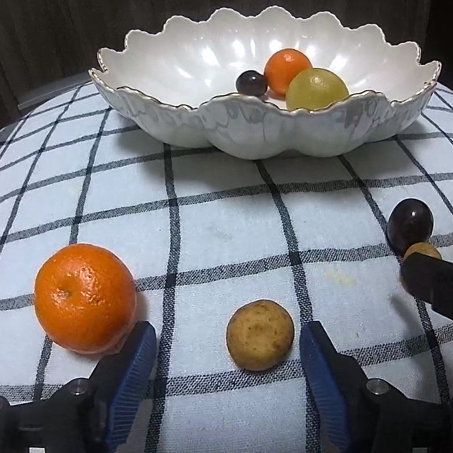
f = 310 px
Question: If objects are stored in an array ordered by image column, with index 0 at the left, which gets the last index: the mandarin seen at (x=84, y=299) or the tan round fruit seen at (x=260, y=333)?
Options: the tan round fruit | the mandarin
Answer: the tan round fruit

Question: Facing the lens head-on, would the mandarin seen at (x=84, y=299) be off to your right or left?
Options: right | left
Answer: right

